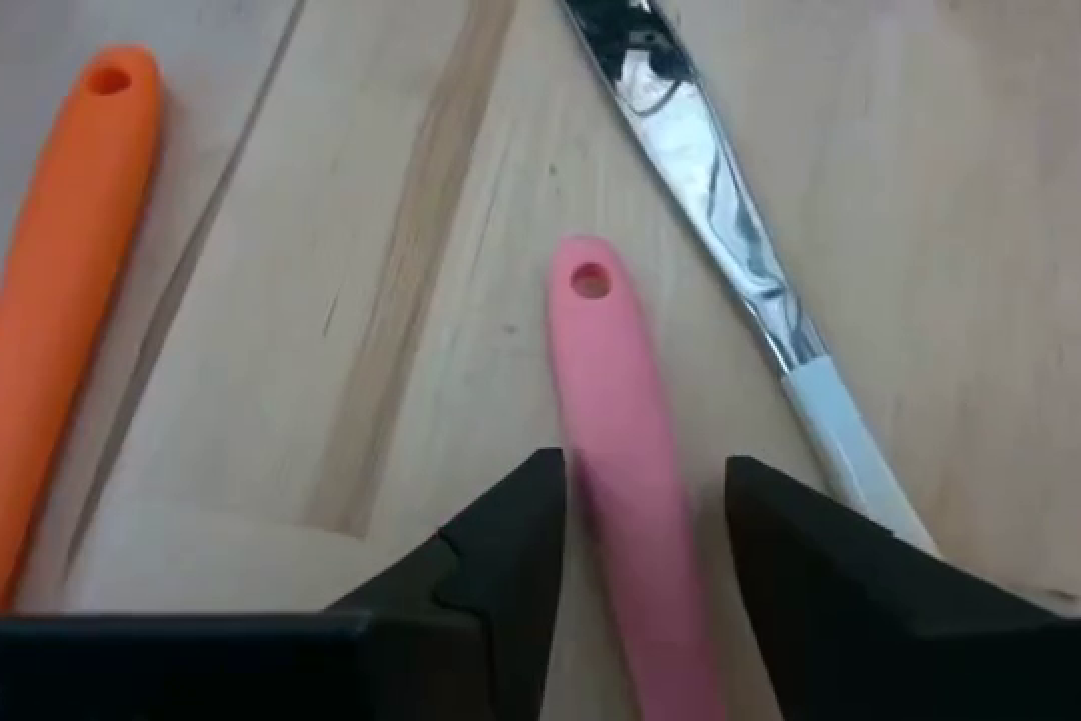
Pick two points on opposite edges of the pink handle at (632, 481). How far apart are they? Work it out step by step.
True span ≈ 1.5 cm
Edges: (585, 492), (677, 472)
Apparent span = √((677 - 585)² + (492 - 472)²) = 94 px
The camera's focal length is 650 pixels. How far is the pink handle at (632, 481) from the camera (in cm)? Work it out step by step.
Distance = focal length × true span / apparent span = 650 × 1.5 / 94 = 10.4 cm
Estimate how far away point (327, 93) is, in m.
0.122
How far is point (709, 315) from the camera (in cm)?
11.6
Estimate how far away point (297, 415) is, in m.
0.105
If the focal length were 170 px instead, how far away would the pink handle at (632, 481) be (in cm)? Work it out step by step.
Distance = focal length × true span / apparent span = 170 × 1.5 / 94 = 2.7 cm
